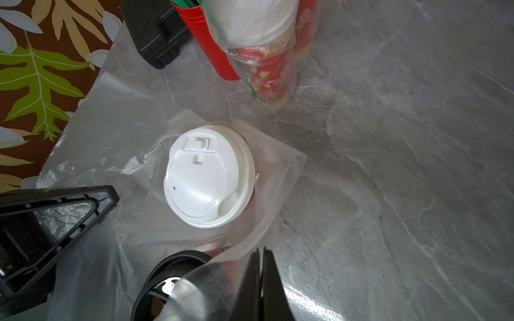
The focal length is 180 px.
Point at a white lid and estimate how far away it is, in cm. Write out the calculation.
Pixel: (209, 179)
Opposite edges: (167, 168), (253, 185)
Apparent span = √((253 − 167)² + (185 − 168)²) = 88 px
Physical span ≈ 8.1 cm
Depth = focal length × physical span / apparent span = 180 × 8.1 / 88 = 16.6 cm
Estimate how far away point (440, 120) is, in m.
0.281
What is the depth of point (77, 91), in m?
0.538
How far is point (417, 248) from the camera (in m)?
0.255
